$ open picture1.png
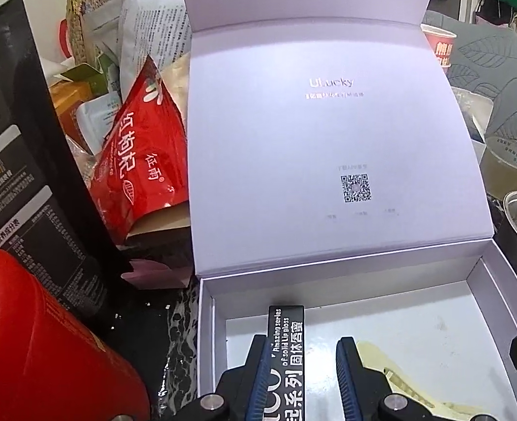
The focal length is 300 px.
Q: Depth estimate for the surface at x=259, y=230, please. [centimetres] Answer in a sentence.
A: From where the picture was taken, the surface at x=259, y=230 is about 19 cm away.
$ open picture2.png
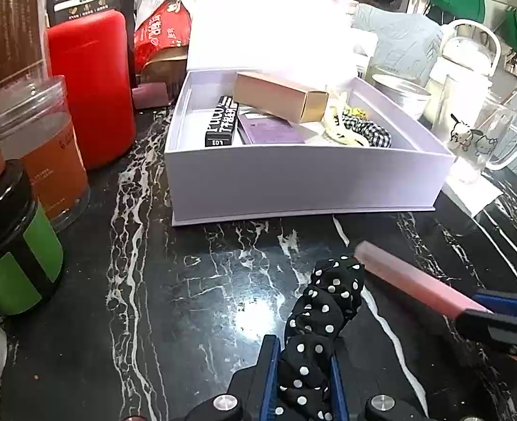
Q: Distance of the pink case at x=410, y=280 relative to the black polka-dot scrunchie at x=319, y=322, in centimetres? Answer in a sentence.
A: The distance of the black polka-dot scrunchie at x=319, y=322 from the pink case at x=410, y=280 is about 8 cm.
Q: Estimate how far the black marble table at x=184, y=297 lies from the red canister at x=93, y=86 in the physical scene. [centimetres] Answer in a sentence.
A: The 3D distance between the red canister at x=93, y=86 and the black marble table at x=184, y=297 comes to 20 cm.
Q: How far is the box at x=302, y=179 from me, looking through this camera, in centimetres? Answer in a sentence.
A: From where the picture was taken, the box at x=302, y=179 is about 20 cm away.
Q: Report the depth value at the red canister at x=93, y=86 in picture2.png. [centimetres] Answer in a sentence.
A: The red canister at x=93, y=86 in picture2.png sits 23 cm from the camera.
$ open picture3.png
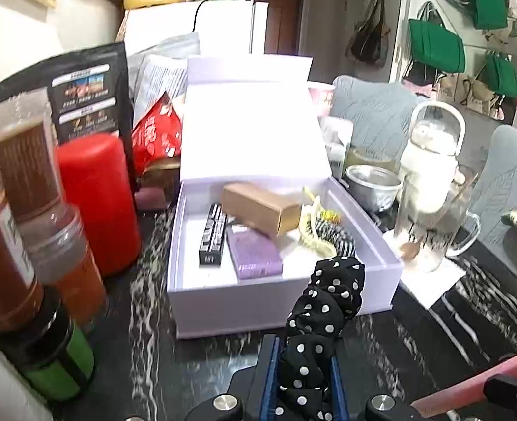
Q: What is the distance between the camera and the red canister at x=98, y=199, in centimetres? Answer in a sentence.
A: The camera's distance to the red canister at x=98, y=199 comes out to 29 cm.
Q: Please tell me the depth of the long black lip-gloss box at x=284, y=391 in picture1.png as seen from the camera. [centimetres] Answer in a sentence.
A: The distance from the camera to the long black lip-gloss box at x=284, y=391 in picture1.png is 16 cm.
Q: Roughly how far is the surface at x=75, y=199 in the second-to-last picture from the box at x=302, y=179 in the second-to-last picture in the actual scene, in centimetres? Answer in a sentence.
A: Between the surface at x=75, y=199 in the second-to-last picture and the box at x=302, y=179 in the second-to-last picture, the distance is 18 cm.
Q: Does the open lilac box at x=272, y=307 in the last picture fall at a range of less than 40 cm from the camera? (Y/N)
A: Y
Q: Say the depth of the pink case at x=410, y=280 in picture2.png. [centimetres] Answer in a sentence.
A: The pink case at x=410, y=280 in picture2.png sits 15 cm from the camera.
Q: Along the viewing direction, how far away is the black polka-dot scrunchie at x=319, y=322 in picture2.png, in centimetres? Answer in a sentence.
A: The camera's distance to the black polka-dot scrunchie at x=319, y=322 in picture2.png comes out to 11 cm.
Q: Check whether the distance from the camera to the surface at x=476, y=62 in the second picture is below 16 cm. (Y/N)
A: N
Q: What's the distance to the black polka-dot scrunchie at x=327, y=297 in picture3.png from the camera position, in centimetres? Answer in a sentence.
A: Looking through the camera, the black polka-dot scrunchie at x=327, y=297 in picture3.png is about 12 cm away.
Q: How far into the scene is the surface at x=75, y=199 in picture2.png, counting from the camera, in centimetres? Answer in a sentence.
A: The distance between the lens and the surface at x=75, y=199 in picture2.png is 21 cm.
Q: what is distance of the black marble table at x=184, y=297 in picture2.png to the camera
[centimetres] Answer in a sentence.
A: The camera sees the black marble table at x=184, y=297 in picture2.png at a depth of 17 cm.
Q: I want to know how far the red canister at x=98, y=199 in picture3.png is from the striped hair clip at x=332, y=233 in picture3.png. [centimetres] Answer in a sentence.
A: The distance from the red canister at x=98, y=199 in picture3.png to the striped hair clip at x=332, y=233 in picture3.png is 27 cm.
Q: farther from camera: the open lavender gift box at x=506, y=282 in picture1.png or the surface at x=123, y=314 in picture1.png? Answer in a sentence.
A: Of the two, the open lavender gift box at x=506, y=282 in picture1.png and the surface at x=123, y=314 in picture1.png, the farther is the surface at x=123, y=314 in picture1.png.
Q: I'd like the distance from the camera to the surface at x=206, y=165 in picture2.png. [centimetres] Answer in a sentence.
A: The distance from the camera to the surface at x=206, y=165 in picture2.png is 18 cm.
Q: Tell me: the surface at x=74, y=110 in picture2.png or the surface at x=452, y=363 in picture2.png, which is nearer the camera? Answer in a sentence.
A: Measured from the camera, the closer of the surface at x=74, y=110 in picture2.png and the surface at x=452, y=363 in picture2.png is the surface at x=452, y=363 in picture2.png.
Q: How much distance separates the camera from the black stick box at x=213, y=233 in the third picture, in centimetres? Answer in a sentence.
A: Along the camera's viewing axis, the black stick box at x=213, y=233 in the third picture is 36 cm out.
